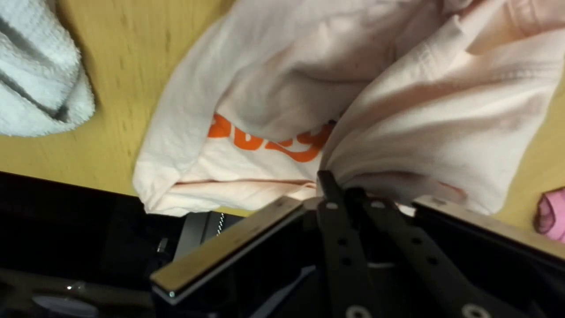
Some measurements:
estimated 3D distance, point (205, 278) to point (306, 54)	164 mm.
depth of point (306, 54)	211 mm.
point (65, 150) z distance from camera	354 mm.
